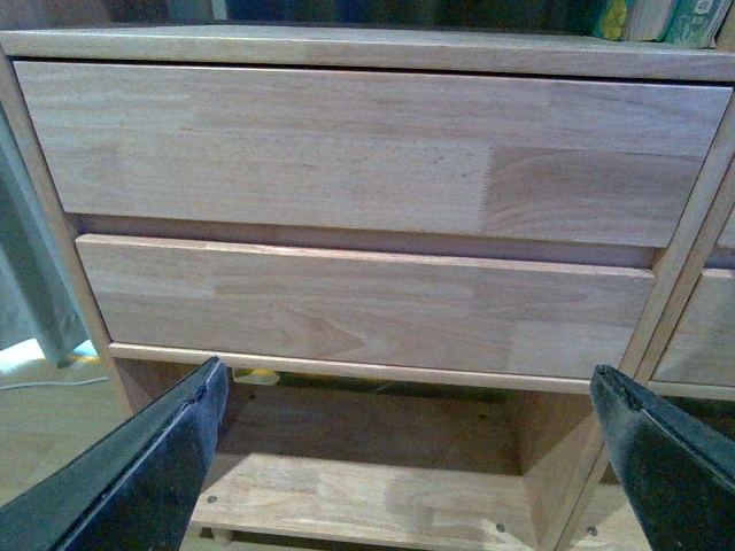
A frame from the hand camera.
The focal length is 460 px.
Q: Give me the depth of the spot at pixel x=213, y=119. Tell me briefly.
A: About 36.2 cm from the camera.
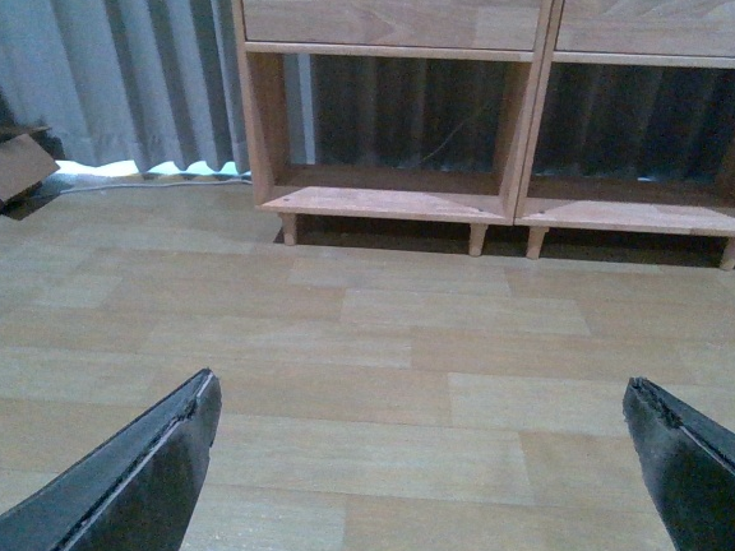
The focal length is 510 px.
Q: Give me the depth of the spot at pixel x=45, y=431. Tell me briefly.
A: About 74.7 cm from the camera.
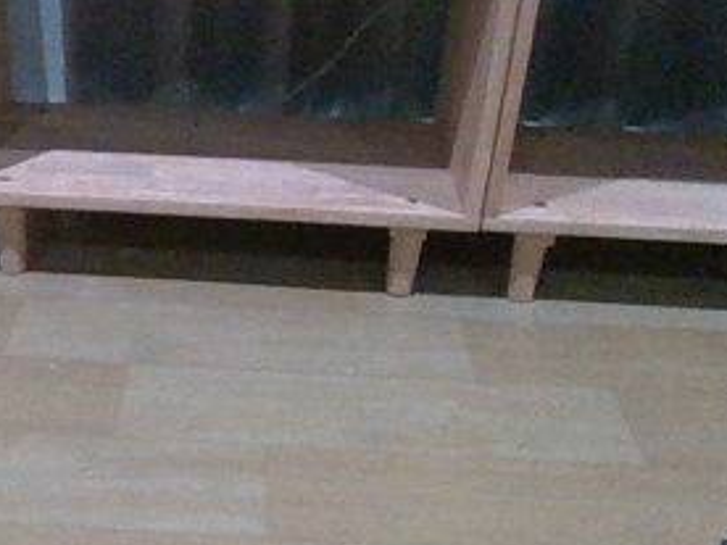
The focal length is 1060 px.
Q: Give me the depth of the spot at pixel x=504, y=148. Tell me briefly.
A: About 121.4 cm from the camera.
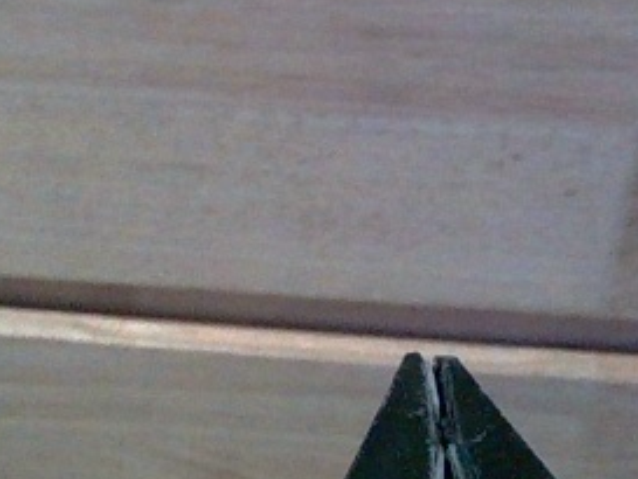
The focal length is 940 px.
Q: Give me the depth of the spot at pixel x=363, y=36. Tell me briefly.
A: About 28.8 cm from the camera.
